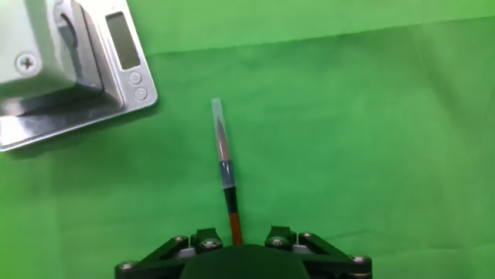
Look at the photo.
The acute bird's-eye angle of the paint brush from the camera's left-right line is 80 degrees.
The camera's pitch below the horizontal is 89 degrees.
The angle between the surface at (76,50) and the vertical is 0 degrees.
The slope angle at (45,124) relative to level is 8 degrees.
